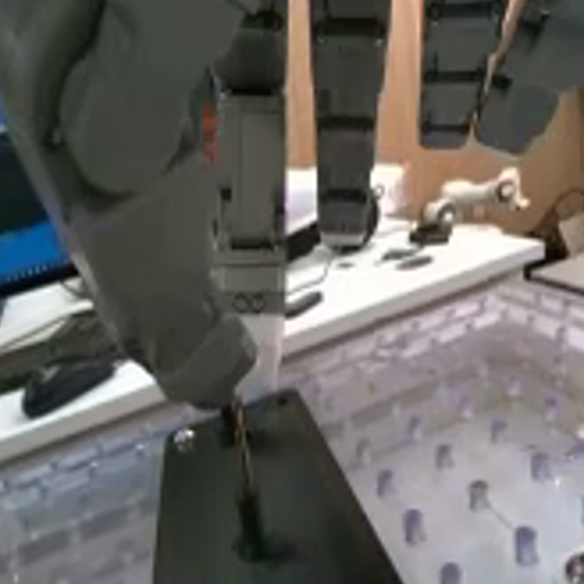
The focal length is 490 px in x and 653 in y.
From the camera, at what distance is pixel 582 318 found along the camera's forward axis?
255 mm

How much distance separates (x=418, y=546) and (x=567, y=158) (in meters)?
3.291

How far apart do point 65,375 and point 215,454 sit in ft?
1.463

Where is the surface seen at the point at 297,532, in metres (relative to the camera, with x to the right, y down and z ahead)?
(0.002, 0.058, 0.153)

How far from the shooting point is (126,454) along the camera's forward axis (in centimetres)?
26.3

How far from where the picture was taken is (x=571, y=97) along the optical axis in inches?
113.09

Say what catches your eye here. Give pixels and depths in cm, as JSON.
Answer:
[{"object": "black plate", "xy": [275, 578], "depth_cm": 13.8}]

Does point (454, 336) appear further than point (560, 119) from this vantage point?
No

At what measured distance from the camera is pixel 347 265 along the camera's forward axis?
2.726 feet

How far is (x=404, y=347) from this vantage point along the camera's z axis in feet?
0.945

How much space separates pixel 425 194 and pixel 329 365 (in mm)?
2491

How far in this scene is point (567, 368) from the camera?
214mm

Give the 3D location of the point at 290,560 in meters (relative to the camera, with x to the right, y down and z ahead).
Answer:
(-0.001, 0.060, 0.143)

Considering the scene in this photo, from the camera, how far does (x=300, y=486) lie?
17.5cm

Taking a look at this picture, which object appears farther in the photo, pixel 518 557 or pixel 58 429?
pixel 58 429

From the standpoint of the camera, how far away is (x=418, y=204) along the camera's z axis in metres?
2.639

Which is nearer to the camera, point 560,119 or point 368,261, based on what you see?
point 368,261

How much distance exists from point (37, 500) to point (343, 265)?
0.642 meters
